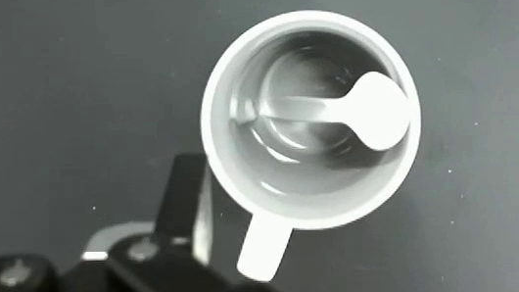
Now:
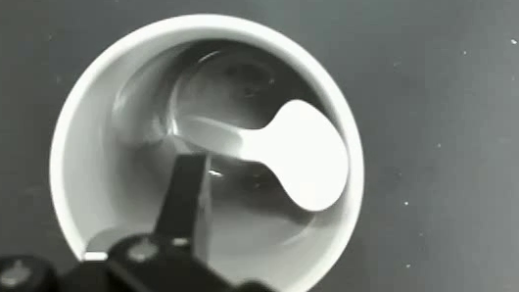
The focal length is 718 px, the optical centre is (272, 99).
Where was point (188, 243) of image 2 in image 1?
on the gripper
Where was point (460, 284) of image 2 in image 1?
[495, 237]
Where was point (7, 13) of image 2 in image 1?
[134, 22]
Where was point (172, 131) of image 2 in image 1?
[263, 112]
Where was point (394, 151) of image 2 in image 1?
[439, 128]
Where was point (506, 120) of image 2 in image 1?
out of view
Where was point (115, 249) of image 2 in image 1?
on the gripper
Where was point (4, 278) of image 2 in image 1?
on the gripper
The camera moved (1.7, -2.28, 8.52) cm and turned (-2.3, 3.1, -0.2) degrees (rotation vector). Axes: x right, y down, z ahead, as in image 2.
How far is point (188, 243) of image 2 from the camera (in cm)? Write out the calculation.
Match in image 1: it moves with the camera, so can't triangulate
Depth: about 12.4 cm
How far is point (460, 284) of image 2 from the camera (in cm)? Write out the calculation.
Match in image 1: (495, 237)
Lens distortion: small
Without the rotation = (495, 237) rotated by (2.3, -3.1, 0.2) degrees = (451, 206)
Parallax in y = 206 - 284 = -78 px
Pixels from centre = 206 - 99 = 107 px
Depth = (focal length * move down - pixels from centre * move ahead) / parallax = (718 * (-2.28) - 107 * 8.52) / (-78) = (-1637.04 - 911.64) / (-78) = -2548.68 / (-78) = 32.7 cm
